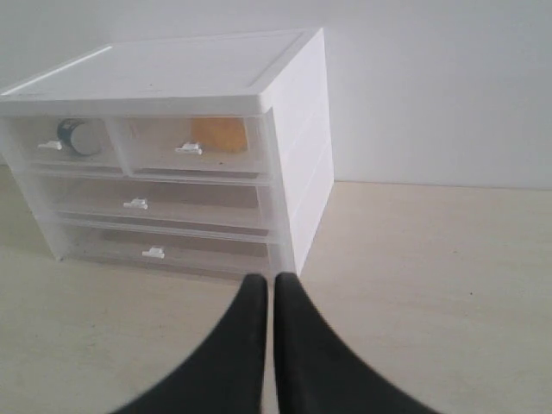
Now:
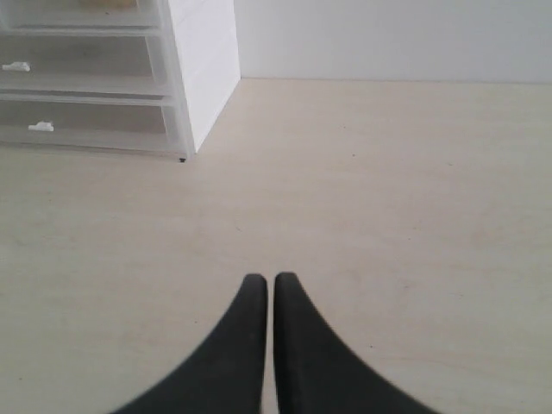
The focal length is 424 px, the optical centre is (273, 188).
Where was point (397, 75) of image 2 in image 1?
[505, 181]
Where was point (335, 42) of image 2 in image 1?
[435, 149]
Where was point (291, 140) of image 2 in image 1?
[396, 265]
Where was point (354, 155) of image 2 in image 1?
[469, 291]
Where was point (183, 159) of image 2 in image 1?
hidden
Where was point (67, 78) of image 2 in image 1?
[181, 213]
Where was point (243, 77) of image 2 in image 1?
[337, 180]
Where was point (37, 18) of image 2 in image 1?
[158, 166]
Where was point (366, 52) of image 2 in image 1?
[469, 158]
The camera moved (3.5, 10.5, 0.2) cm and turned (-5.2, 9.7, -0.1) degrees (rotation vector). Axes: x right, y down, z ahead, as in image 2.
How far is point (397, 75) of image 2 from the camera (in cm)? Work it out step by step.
Match in image 1: (505, 181)
Lens distortion: small
Without the rotation = (505, 181) rotated by (5.2, -9.7, 0.1) degrees = (420, 144)
Disparity in y = 144 - 75 = 69 px
Pixels from centre = 144 - 188 = -44 px
Depth = (focal length · move down - pixels from centre · move ahead) / disparity = (424 · 10.5 - (-44) · 0.2) / 69 = (4452 - (-8.8)) / 69 = 4460.8 / 69 = 64.6 cm
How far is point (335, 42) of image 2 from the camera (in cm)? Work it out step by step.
Match in image 1: (435, 149)
Lens distortion: small
Without the rotation = (435, 149) rotated by (5.2, -9.7, 0.1) degrees = (359, 113)
Disparity in y = 113 - 42 = 71 px
Pixels from centre = 113 - 188 = -75 px
Depth = (focal length · move down - pixels from centre · move ahead) / disparity = (424 · 10.5 - (-75) · 0.2) / 71 = (4452 - (-15)) / 71 = 4467 / 71 = 62.9 cm
